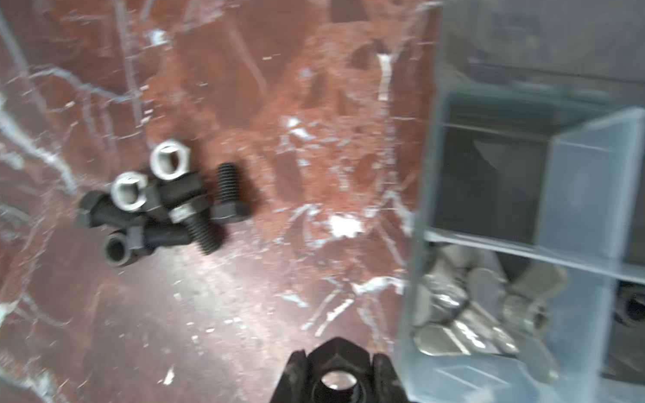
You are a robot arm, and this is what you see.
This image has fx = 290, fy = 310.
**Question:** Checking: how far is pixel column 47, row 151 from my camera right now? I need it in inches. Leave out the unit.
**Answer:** 8.6

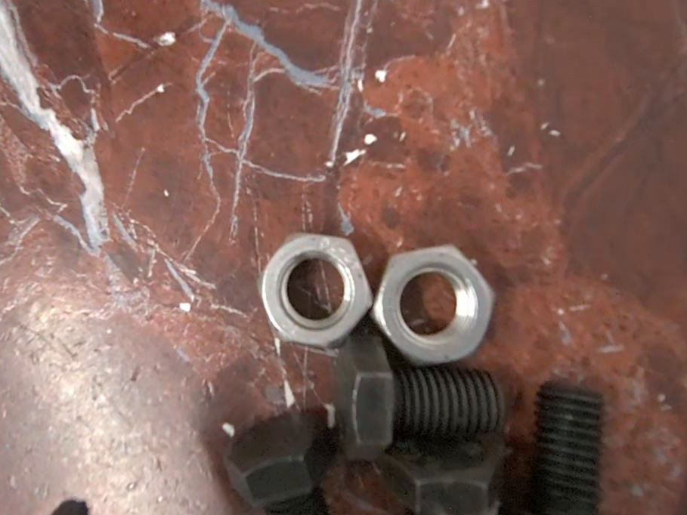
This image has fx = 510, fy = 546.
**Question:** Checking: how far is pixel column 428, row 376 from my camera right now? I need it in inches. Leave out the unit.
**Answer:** 4.6

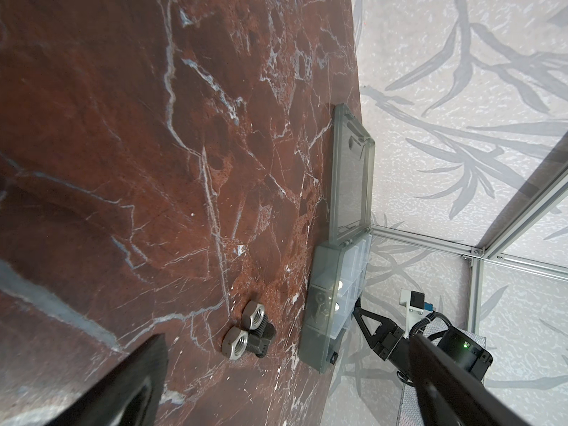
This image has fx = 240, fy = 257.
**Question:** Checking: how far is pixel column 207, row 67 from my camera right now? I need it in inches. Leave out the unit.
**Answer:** 6.0

